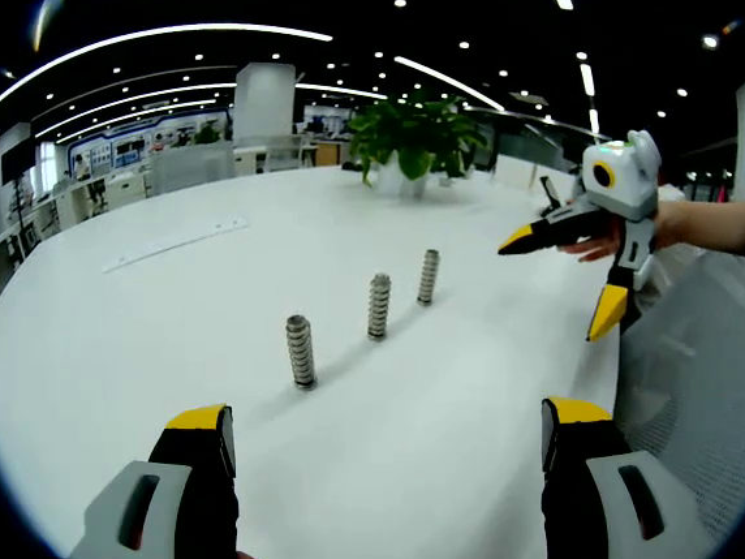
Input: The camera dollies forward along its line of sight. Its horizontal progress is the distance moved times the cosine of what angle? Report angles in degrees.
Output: Approximately 30 degrees.
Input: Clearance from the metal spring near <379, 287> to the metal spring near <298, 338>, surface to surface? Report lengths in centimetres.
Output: Approximately 7 cm.
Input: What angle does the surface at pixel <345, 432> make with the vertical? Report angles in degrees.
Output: Approximately 90 degrees.
